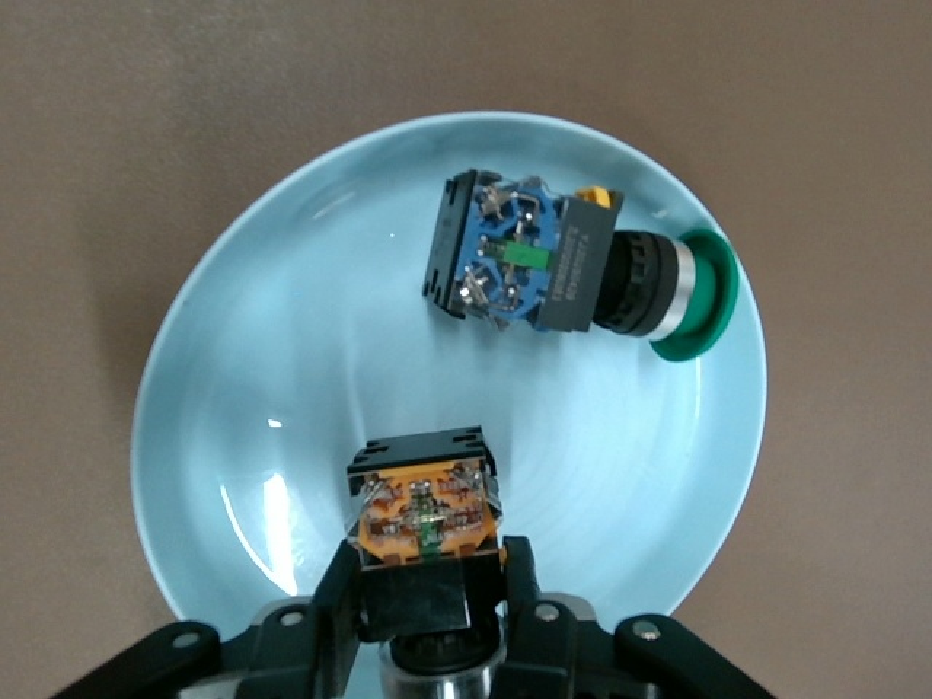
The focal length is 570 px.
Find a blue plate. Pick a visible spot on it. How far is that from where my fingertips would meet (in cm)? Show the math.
Where the fingertips would meet: pixel (435, 569), depth ≈ 16.4 cm
Blue plate: pixel (302, 348), depth ≈ 15.2 cm
Forward = object depth - fingertip depth = 15.2 - 16.4 = -1.2 cm
Right of the fingertips ≈ -3.5 cm
Down from the fingertips ≈ -6.4 cm
Total distance = sqrt(forward^2 + right^2 + down^2) = sqrt((-1.2)^2 + (-3.5)^2 + (-6.4)^2) = 7.4 cm
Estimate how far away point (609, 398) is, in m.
0.18
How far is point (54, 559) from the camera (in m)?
0.15
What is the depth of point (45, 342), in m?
0.14
